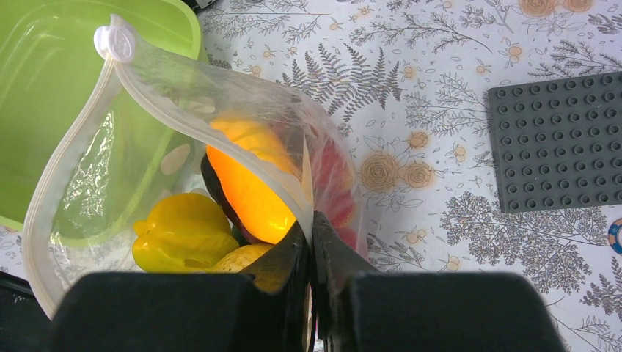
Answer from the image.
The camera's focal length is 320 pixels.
how far between pixel column 476, row 26 and pixel column 450, row 243
Answer in inches. Just the number.
9.8

What's the camera depth reading for pixel column 591, row 310, in inches? Just the number.
11.7

Please identify which of pixel column 451, row 127 and pixel column 37, row 235 is nearest the camera.
pixel column 37, row 235

Please determine how far apart pixel column 591, row 310 and pixel column 37, row 235 are. Answer in inches. Just the number.
17.5

